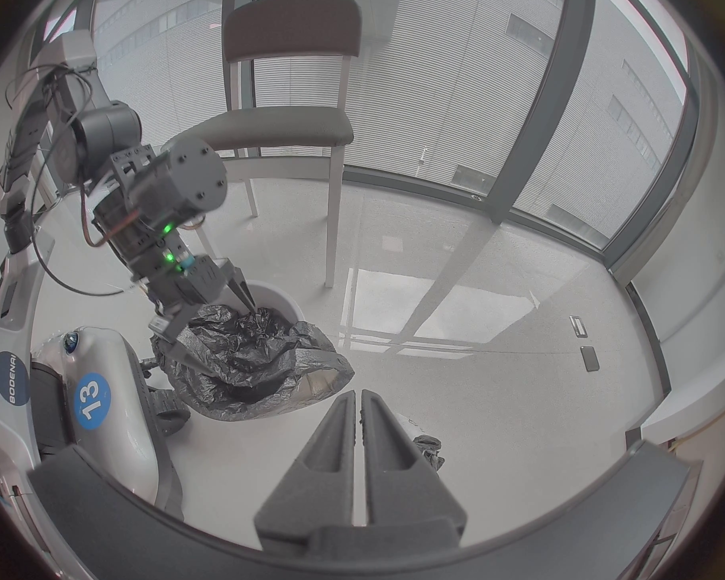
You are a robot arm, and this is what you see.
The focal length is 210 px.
the point at 243,412 or the point at 413,264 in front:
the point at 243,412
the point at 425,163 distance from lens:
101.4 cm
est. distance the point at 264,132 to the point at 376,382:
57.9 cm
